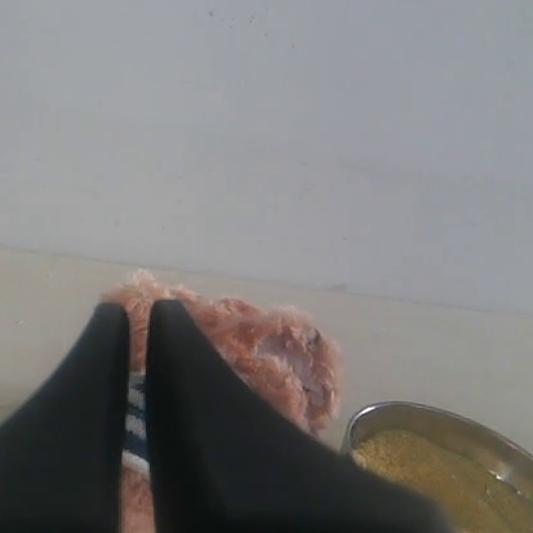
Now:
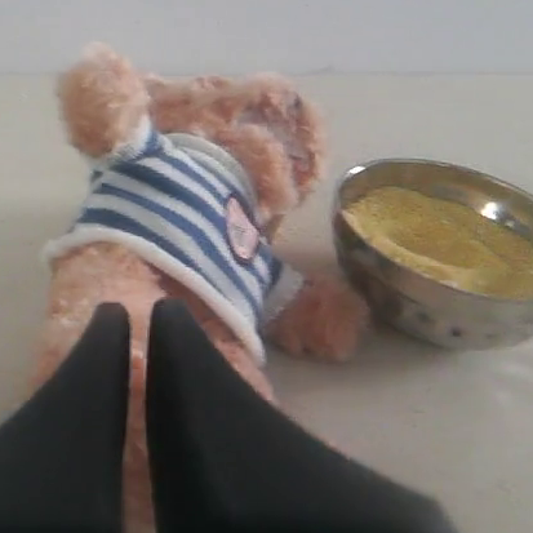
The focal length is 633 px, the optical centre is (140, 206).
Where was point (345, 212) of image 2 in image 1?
[354, 452]
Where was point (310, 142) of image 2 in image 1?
[326, 378]
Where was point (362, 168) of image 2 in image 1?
[373, 408]
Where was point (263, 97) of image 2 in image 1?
[286, 330]
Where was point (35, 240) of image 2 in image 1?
hidden
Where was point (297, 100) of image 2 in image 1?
[317, 336]
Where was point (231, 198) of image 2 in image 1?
hidden
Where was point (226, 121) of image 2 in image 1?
[248, 349]
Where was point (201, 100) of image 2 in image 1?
[226, 323]
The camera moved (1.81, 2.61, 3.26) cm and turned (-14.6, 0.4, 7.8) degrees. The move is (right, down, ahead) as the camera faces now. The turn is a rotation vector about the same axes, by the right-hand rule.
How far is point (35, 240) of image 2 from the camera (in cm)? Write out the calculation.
Match in image 1: hidden, so can't triangulate
Depth by eye ≈ 44.6 cm
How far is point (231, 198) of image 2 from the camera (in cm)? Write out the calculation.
Match in image 1: hidden, so can't triangulate
Depth by eye ≈ 34.6 cm
